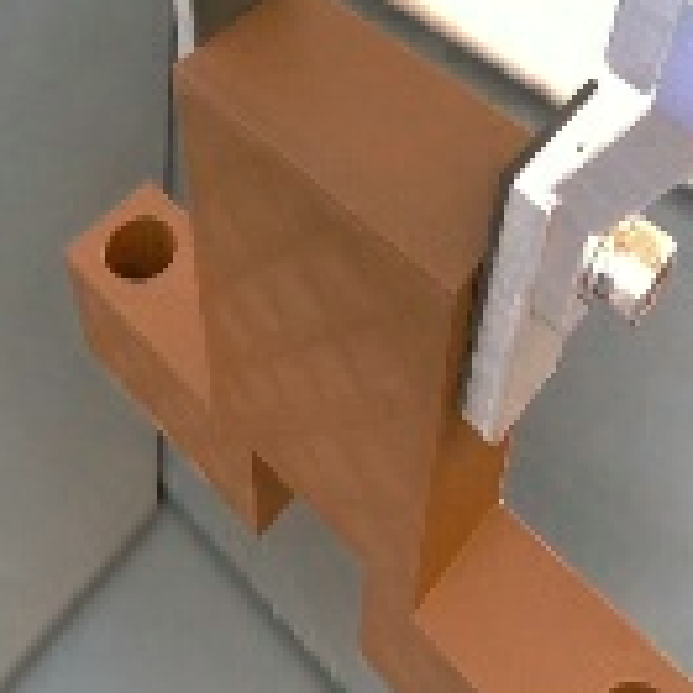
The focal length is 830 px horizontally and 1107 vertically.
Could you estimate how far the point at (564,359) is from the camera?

I'd estimate 12.8 in.

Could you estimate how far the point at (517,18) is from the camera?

I'd estimate 17.4 in.

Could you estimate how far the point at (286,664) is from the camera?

I'd estimate 14.7 in.

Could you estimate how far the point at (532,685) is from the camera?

I'd estimate 6.8 in.

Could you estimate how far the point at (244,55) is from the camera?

I'd estimate 5.9 in.

